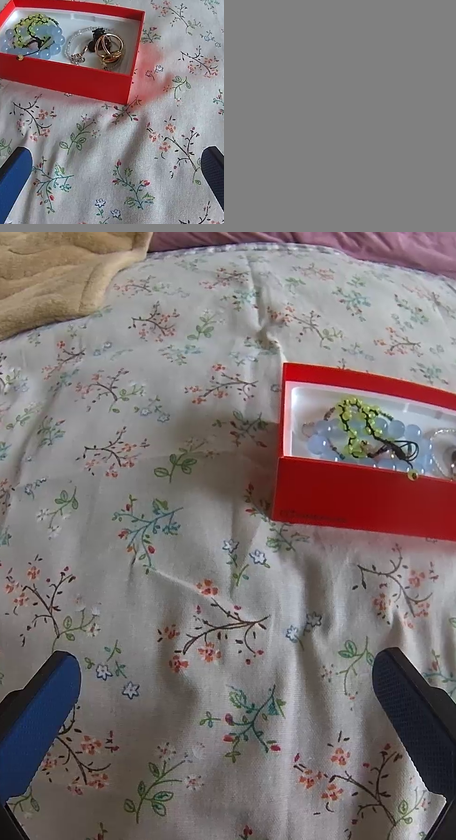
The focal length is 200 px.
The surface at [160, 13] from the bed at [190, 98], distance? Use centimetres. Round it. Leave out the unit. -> 14
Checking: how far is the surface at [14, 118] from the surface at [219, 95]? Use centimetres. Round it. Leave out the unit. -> 24
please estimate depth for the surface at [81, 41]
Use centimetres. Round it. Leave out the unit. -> 22
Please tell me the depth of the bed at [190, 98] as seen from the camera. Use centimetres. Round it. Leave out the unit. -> 22
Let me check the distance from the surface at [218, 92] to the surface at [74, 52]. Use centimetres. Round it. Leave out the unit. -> 18
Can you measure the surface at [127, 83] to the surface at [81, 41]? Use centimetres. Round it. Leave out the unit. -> 8
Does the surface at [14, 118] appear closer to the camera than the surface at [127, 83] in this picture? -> no
